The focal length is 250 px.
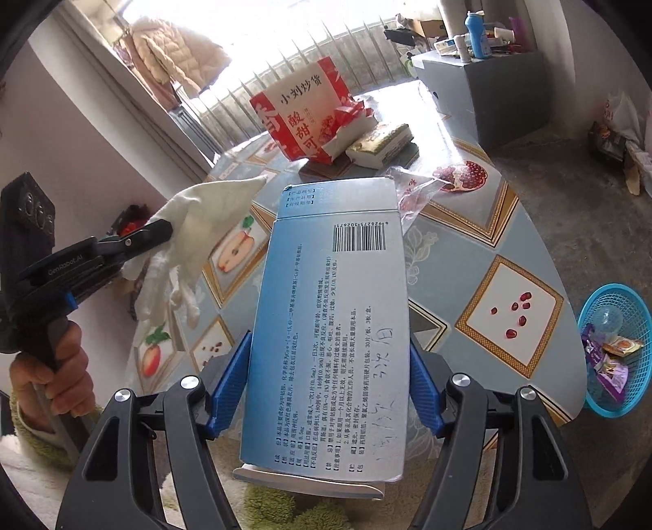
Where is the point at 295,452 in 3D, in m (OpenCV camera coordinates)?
(-0.011, 0.073, 0.080)

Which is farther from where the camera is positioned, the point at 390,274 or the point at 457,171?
the point at 457,171

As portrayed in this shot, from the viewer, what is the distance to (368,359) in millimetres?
94

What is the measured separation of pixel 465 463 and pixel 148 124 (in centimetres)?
162.1

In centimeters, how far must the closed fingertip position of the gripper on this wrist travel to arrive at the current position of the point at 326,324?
2.8

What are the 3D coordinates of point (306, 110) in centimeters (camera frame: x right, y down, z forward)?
(-2.7, -25.2, 34.1)

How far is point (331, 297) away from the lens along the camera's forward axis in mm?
110

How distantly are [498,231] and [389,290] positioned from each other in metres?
0.139

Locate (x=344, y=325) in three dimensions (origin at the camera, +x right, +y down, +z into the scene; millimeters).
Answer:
(9, 23, 103)

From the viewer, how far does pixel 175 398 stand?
0.063m

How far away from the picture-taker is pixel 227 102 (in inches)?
75.69

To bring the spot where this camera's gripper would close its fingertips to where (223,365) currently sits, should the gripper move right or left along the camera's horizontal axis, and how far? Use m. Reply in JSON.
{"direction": "left", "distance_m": 0.039}

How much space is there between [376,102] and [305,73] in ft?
0.544

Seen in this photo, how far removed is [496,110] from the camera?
653 millimetres

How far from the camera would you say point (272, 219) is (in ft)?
1.095

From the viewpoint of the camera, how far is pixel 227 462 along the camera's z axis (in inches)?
7.27

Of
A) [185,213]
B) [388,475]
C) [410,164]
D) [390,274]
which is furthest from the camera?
[410,164]

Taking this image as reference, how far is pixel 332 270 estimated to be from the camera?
11.6 cm

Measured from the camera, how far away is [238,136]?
7.443 ft

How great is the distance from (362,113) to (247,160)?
0.337 metres

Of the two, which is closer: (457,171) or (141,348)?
(457,171)

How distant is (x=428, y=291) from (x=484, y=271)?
4.8 cm

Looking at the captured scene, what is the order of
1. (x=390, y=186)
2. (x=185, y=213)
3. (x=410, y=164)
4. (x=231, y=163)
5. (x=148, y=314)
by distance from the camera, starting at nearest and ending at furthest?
(x=390, y=186) → (x=148, y=314) → (x=185, y=213) → (x=410, y=164) → (x=231, y=163)

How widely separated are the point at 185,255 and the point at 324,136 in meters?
0.310

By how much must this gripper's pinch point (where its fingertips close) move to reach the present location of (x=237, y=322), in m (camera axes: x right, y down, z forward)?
(-0.095, 0.022, 0.131)

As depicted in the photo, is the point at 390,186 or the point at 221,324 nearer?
the point at 390,186

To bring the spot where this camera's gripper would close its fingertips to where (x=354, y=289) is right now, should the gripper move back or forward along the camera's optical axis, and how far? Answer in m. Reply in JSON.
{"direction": "back", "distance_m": 0.020}
